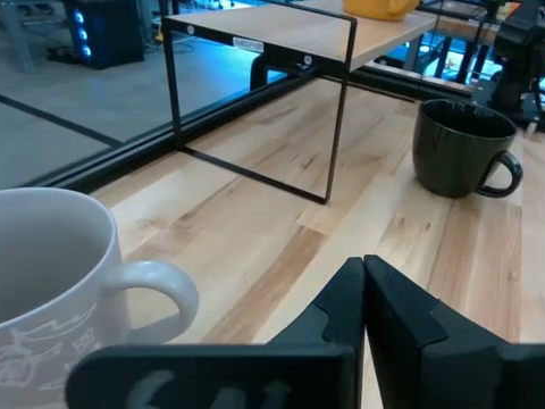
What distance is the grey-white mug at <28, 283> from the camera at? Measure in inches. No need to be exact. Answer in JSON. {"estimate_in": 9}
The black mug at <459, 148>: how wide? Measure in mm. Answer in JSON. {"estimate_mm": 100}
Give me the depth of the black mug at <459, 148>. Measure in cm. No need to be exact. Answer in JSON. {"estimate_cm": 38}
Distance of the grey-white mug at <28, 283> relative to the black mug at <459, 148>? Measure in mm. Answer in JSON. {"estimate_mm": 376}
